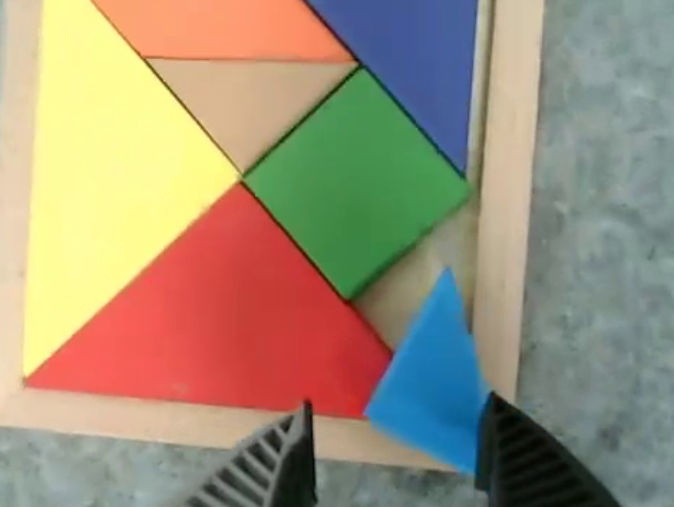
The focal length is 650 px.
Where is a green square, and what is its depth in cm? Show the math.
Pixel: (357, 183)
Endpoints: (294, 239), (417, 129)
Span in pixels = √((417 − 294)² + (239 − 129)²) = 165 px
True span ≈ 3.8 cm
Depth = focal length × true span ÷ span in pixels = 650 × 3.8 ÷ 165 = 15.0 cm
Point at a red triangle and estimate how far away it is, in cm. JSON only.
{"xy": [222, 319], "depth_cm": 16.0}
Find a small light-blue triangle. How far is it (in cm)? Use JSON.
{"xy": [429, 377], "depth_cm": 14.7}
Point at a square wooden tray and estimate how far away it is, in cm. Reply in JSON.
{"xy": [506, 183], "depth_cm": 14.5}
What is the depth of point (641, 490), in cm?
14.6
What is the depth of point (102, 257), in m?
0.164
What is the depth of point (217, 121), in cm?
15.5
